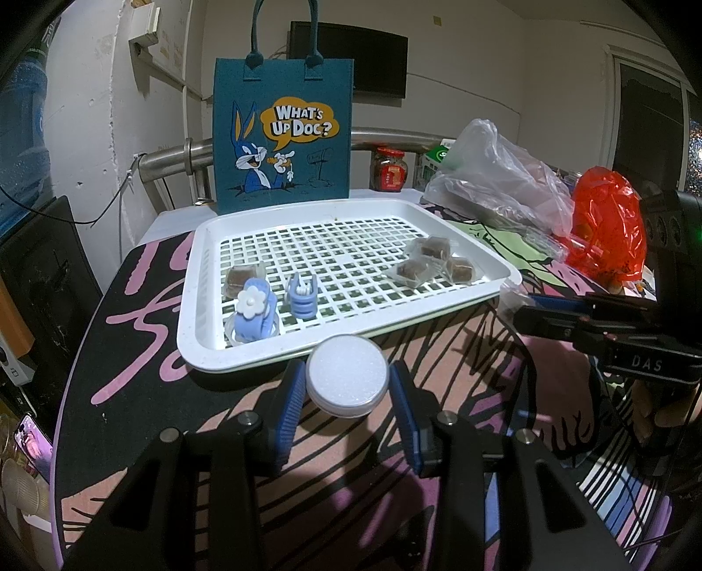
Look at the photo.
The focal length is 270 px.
The depth of the round white screw-lid jar seen at (348, 380) is 0.115 metres.
Between the spot at pixel (324, 382) and the spot at pixel (182, 417), the one that lies farther from the camera is the spot at pixel (182, 417).
The distance from the round white screw-lid jar seen at (348, 380) to the spot at pixel (516, 258) is 0.357 metres.
The spot at pixel (436, 98) has a depth from the camera of 1.499 metres.
